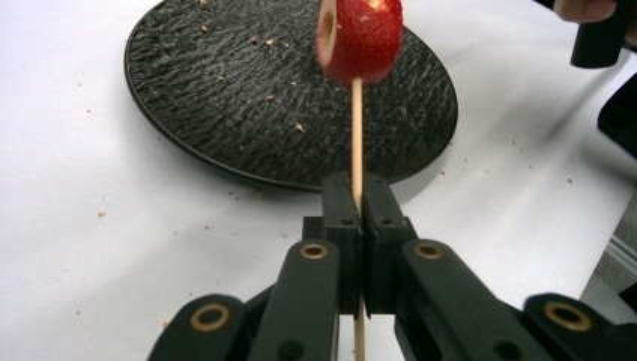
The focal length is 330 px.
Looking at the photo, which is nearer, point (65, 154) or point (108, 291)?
point (108, 291)

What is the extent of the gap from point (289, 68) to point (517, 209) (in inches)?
6.84

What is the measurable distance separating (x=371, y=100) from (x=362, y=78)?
0.12 meters

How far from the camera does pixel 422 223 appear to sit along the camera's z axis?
18.0 centimetres

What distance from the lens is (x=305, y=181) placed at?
0.15 metres

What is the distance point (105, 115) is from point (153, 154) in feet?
0.13

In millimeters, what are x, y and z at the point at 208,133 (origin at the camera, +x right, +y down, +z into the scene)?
(-56, -24, 164)

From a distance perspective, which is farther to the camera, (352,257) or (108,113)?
(108,113)

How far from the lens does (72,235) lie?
0.14 meters

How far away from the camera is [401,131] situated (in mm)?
199

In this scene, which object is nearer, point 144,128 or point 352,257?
point 352,257

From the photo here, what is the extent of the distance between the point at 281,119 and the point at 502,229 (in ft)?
0.47

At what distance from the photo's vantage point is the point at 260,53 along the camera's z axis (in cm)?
22.6

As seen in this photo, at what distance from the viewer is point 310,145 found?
18.2cm

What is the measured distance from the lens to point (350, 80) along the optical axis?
0.330 feet

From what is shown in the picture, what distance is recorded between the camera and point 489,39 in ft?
1.09

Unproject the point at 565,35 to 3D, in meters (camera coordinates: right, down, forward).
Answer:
(0.288, -0.170, 0.377)

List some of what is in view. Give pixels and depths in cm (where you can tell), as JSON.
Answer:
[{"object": "plate", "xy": [226, 91], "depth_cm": 19.5}, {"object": "red fruit slice", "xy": [359, 39], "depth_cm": 9.3}, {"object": "thin wooden skewer", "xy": [356, 136]}]
